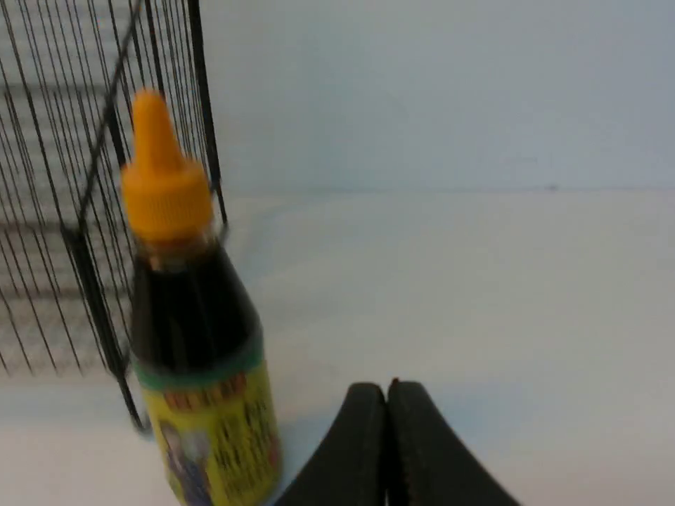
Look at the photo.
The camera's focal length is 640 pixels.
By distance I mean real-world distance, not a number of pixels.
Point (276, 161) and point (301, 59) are 9.6 centimeters apart.
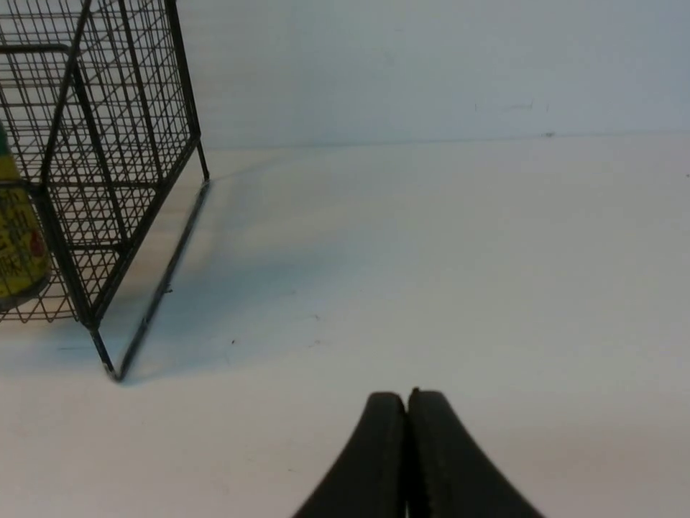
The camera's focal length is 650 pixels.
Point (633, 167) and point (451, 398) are 30.2 centimeters apart.
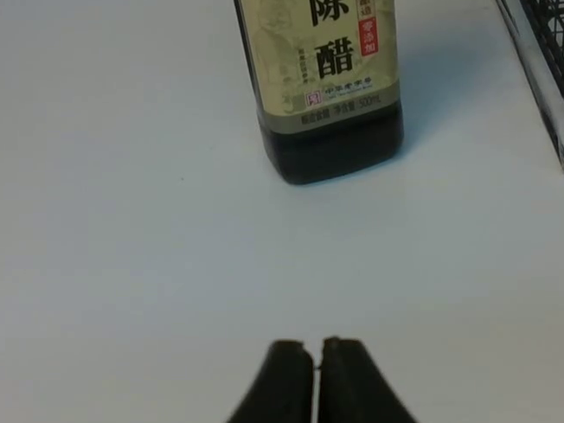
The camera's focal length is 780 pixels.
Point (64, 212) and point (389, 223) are 15.9 centimeters apart.
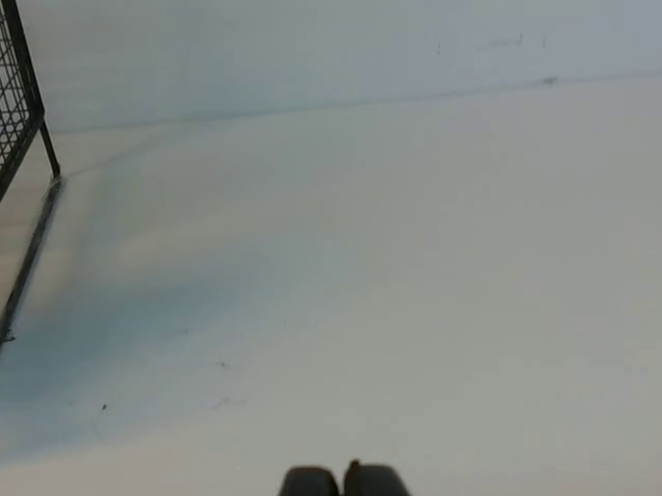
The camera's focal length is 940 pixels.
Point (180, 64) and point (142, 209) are 10.3 centimeters apart.
